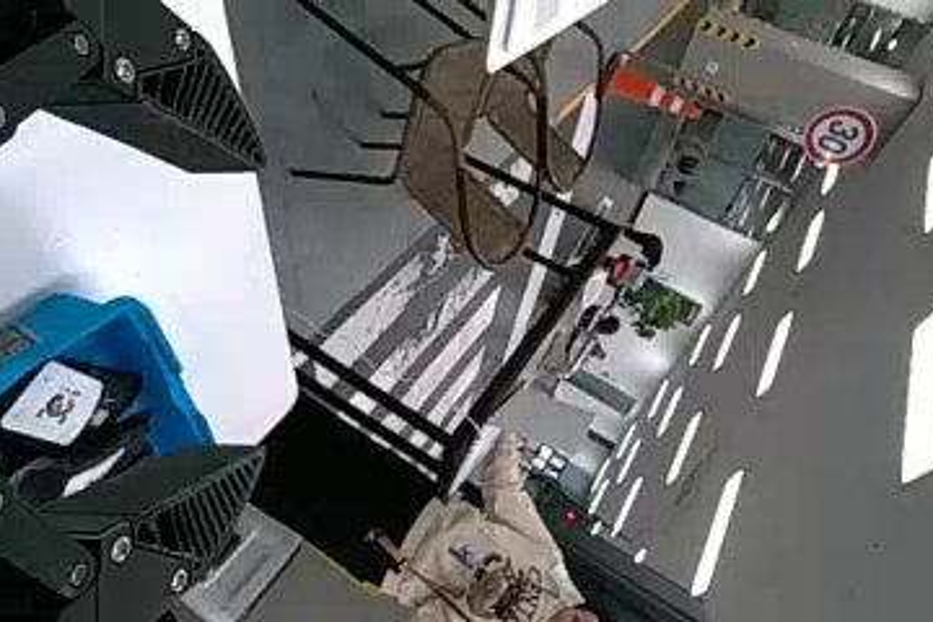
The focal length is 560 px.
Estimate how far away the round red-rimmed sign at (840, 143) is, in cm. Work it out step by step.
Physical span ≈ 43.5 cm
Endpoints: (840, 107), (840, 164)
Apparent span = 164 - 107 = 57 px
Depth = focal length * physical span / apparent span = 560 * 43.5 / 57 = 427.4 cm
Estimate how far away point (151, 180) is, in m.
0.47
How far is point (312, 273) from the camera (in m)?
2.26
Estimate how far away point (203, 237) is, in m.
0.56
